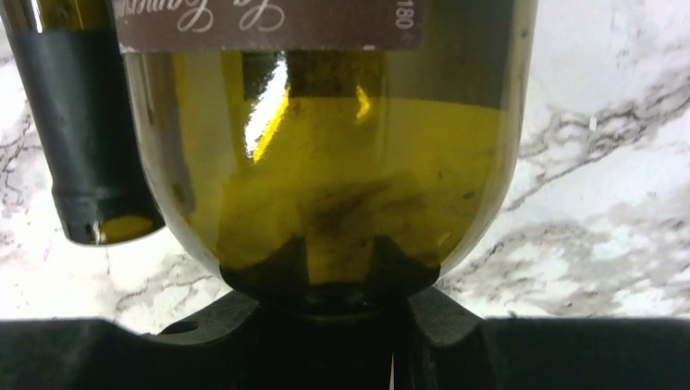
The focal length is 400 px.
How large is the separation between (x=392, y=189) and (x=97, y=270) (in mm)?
161

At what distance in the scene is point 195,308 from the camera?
18.2cm

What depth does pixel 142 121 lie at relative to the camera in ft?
0.270

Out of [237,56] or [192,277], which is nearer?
[237,56]

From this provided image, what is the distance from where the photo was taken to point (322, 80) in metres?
0.066

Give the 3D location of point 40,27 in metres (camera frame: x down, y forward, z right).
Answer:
(-0.039, 0.097, -0.072)

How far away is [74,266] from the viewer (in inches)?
7.06

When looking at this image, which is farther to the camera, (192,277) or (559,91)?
(192,277)

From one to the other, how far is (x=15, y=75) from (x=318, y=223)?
0.497 ft

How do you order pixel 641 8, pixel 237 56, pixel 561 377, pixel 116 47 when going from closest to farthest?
pixel 561 377, pixel 237 56, pixel 116 47, pixel 641 8

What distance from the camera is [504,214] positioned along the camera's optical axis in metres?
0.159

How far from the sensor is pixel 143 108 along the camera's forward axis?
0.081m

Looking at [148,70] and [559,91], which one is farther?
[559,91]

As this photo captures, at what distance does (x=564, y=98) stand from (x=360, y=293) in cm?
11.3

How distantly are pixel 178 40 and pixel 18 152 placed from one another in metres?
0.140

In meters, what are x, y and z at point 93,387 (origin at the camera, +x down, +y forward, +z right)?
(0.015, 0.032, -0.020)

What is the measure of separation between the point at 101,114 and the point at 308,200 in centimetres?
6.9

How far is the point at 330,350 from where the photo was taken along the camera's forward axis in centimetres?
9.5

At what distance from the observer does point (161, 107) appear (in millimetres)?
76

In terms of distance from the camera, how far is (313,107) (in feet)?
0.220

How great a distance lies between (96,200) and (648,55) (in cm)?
18.3

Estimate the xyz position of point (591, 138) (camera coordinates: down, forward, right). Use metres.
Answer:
(-0.021, 0.147, 0.093)

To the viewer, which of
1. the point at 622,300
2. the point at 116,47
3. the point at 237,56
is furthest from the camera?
the point at 622,300
